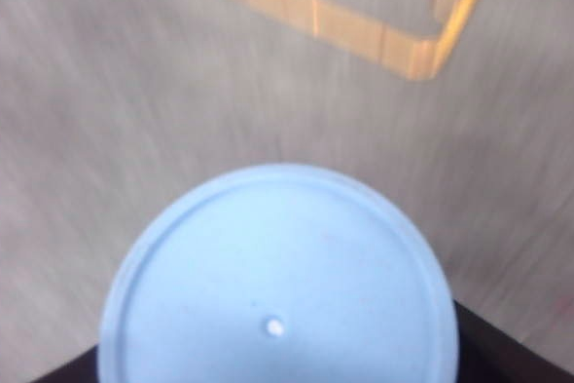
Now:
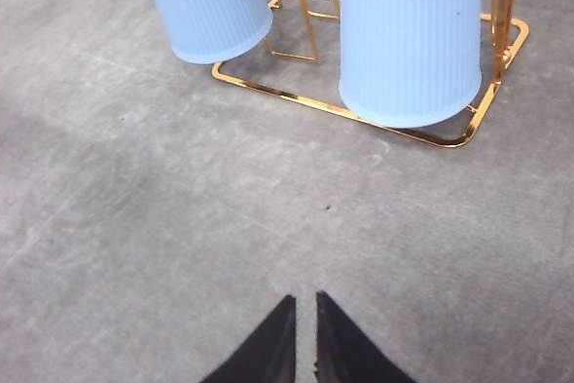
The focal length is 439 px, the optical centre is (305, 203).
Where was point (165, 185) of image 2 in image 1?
[78, 111]
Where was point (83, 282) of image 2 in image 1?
[7, 236]
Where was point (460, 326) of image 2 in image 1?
hidden
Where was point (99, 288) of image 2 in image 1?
[27, 245]
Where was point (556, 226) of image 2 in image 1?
[531, 174]
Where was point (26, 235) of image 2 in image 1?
out of view
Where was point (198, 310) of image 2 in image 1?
hidden
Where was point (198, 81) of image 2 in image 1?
out of view
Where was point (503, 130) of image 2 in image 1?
[487, 39]
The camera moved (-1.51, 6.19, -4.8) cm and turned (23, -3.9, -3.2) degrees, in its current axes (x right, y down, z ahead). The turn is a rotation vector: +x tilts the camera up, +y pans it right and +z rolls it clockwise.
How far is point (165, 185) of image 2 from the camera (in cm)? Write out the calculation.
Match in image 1: (78, 111)
Lens distortion: small
Without the rotation = (78, 111) rotated by (-23, 3.9, 3.2) degrees = (117, 278)
Shift in y = 278 − 185 = 93 px
Pixels from centre = 278 − 203 = 75 px
Depth = (focal length × move down − pixels from centre × move ahead) / shift = (439 × 6.19 − 75 × (-4.8)) / 93 = (2717.41 − (-360)) / 93 = 3077.41 / 93 = 33.1 cm
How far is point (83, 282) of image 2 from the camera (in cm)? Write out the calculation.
Match in image 1: (7, 236)
Lens distortion: small
Without the rotation = (7, 236) rotated by (-23, 3.9, 3.2) degrees = (13, 405)
Shift in y = 405 − 282 = 123 px
Pixels from centre = 405 − 203 = 202 px
Depth = (focal length × move down − pixels from centre × move ahead) / shift = (439 × 6.19 − 202 × (-4.8)) / 123 = (2717.41 − (-969.6)) / 123 = 3687.01 / 123 = 30.0 cm
